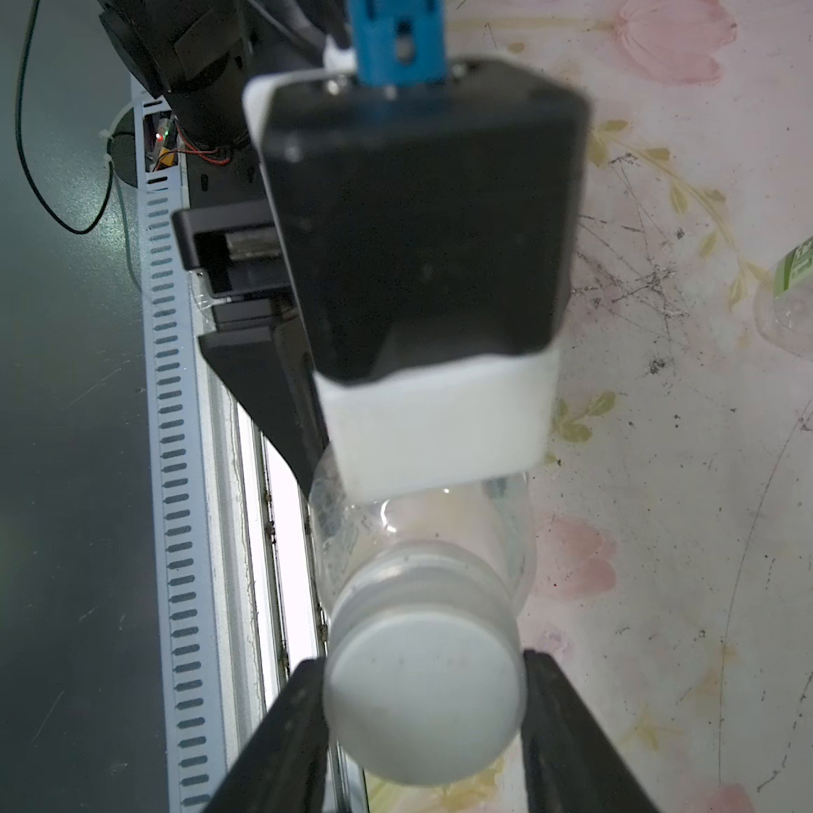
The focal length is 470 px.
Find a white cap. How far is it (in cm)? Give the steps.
Location: (424, 676)
Endpoints: (327, 663), (522, 663)
Size in pixels = 522 − 327 = 195 px
True size ≈ 3.5 cm
Distance from the camera = focal length × true size / size in pixels = 470 × 3.5 / 195 = 8.4 cm
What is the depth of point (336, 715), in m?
0.087
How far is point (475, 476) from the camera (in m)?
0.067
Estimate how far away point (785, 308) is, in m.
0.349
